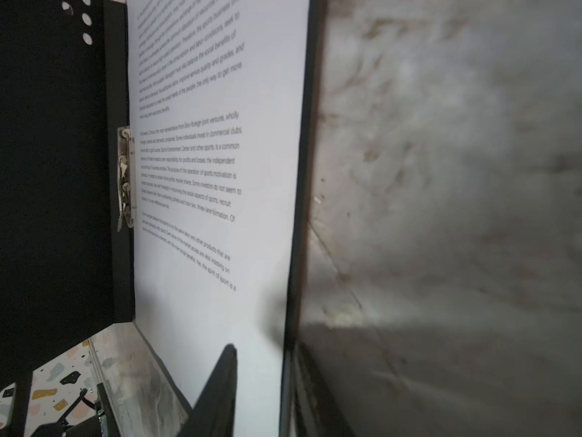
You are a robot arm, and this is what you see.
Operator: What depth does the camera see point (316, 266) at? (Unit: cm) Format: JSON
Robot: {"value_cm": 8.6}
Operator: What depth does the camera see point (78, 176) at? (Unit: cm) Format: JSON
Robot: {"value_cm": 20.1}
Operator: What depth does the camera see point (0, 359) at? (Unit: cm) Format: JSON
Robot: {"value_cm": 16.5}
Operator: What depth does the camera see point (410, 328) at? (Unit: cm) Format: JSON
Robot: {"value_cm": 6.9}
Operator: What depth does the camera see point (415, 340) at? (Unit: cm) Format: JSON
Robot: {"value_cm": 6.9}
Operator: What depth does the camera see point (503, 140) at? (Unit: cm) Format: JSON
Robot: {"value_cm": 5.5}
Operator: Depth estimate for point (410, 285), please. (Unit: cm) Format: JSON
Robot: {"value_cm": 6.8}
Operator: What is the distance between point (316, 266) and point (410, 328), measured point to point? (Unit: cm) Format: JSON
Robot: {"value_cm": 3.1}
